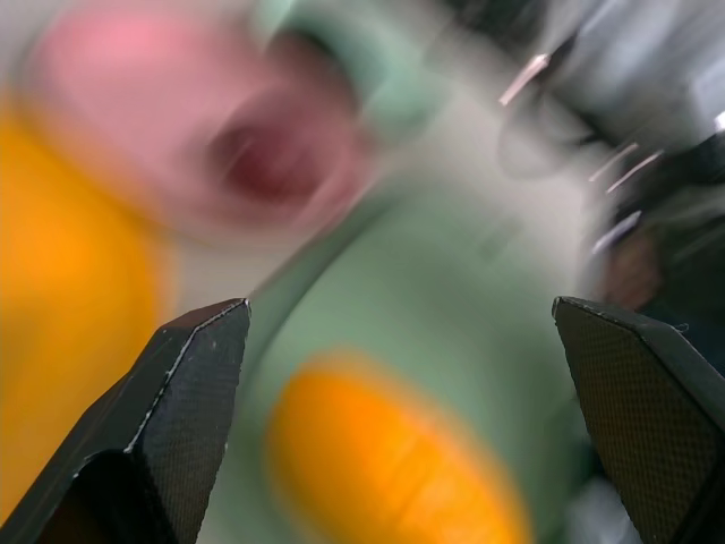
Input: What's the camera's distance to the surface at (279, 359)? Answer in inches. Number only.
Output: 7.4
Input: When you look at this photo, can you tell me which of the two, the surface at (194, 138) or the surface at (657, 443), is positioned farther away from the camera that took it?
Output: surface at (194, 138)
Input: How far is the surface at (641, 422) away from the surface at (194, 138)? Answer in inches. Number only.
Output: 8.9
Input: Is the surface at (296, 303) or the surface at (641, 422) the nearer one?
Output: surface at (641, 422)
